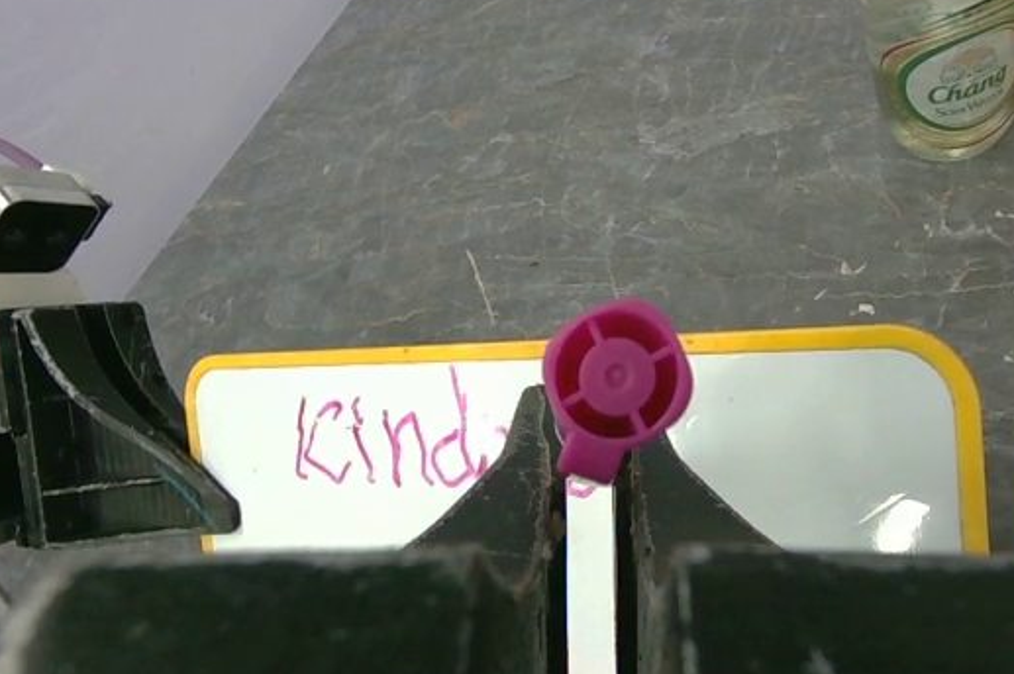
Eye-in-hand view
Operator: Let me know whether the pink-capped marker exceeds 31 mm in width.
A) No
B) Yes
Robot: A) No
